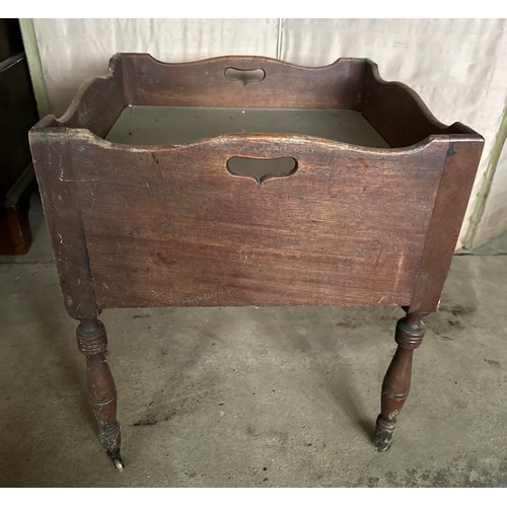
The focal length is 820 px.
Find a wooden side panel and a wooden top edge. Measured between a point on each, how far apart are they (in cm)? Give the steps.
Wooden side panel: at (255, 223), depth ≈ 105.9 cm
Wooden top edge: at (255, 139), depth ≈ 99.7 cm
Gap across the image ≈ 10.1 cm
Depth gap = 105.9 - 99.7 = 6.2 cm
Straight-line distance = √(gap across the image² + depth gap²) = √(10.1² + 6.2²) = 11.9 cm
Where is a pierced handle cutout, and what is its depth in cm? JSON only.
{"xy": [262, 167], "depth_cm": 123.1}
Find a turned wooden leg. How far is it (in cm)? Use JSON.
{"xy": [100, 385], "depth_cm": 120.0}
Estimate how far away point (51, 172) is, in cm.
100.8
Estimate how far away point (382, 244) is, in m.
1.081
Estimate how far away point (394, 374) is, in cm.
124.2
